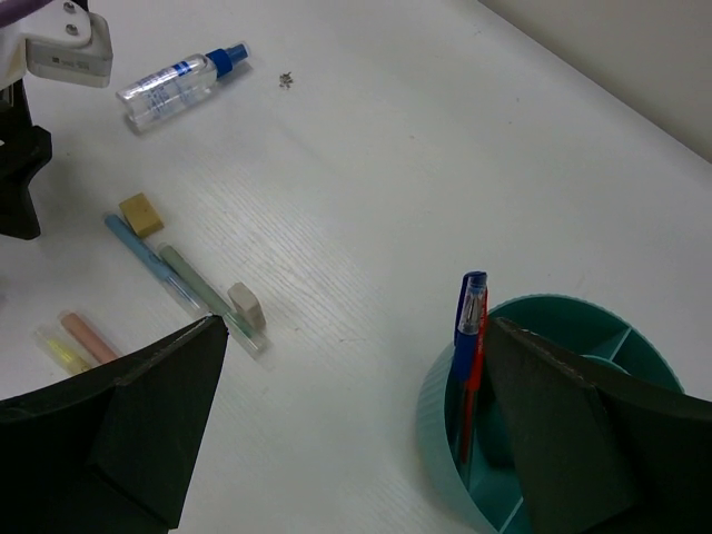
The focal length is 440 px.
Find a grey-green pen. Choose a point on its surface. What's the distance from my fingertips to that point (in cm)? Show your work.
Where the fingertips would meet: pixel (352, 326), depth ≈ 14.9 cm
Grey-green pen: pixel (250, 339), depth ≈ 33.1 cm
Forward = object depth - fingertip depth = 33.1 - 14.9 = 18.2 cm
Right of the fingertips ≈ -7.7 cm
Down from the fingertips ≈ 3.6 cm
Distance = √(forward² + right² + down²) = √(18.2² + (-7.7)² + 3.6²) = 20.1 cm
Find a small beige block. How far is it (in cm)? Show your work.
Pixel: (141, 217)
Edge pixels: (129, 198), (152, 233)
Size in the image = √((152 - 129)² + (233 - 198)²) = 42 px
Physical size ≈ 3.5 cm
Distance = focal length · physical size / size in the image = 440 · 3.5 / 42 = 36.7 cm
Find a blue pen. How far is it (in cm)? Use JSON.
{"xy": [176, 288], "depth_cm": 34.0}
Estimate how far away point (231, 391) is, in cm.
31.7
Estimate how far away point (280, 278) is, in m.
0.356
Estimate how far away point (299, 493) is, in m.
0.295
